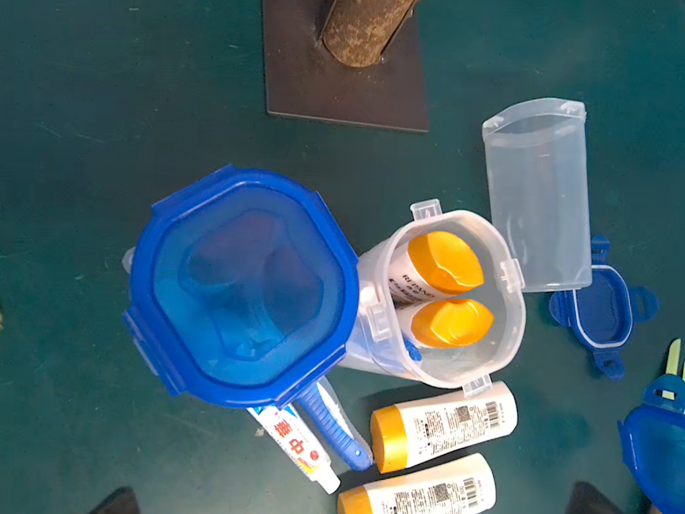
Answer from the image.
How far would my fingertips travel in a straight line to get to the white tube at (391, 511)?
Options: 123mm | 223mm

223mm

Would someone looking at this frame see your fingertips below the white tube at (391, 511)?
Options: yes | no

no

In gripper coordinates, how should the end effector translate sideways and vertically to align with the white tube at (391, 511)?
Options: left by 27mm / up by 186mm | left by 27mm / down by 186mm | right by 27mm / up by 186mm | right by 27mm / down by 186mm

right by 27mm / down by 186mm

